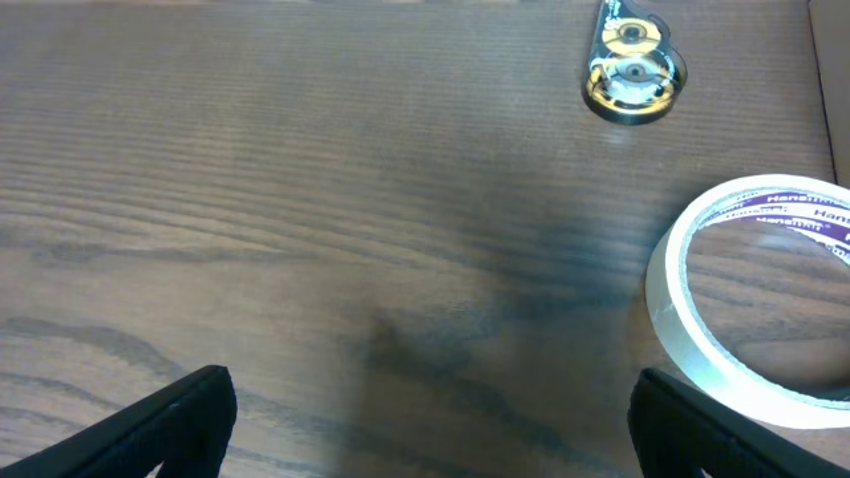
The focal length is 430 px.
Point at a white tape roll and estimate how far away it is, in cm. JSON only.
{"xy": [801, 203], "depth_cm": 16.7}
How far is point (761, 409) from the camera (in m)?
0.140
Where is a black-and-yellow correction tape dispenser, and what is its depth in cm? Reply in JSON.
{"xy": [635, 65], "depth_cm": 21.3}
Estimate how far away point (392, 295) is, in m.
0.191
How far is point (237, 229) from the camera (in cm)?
21.7
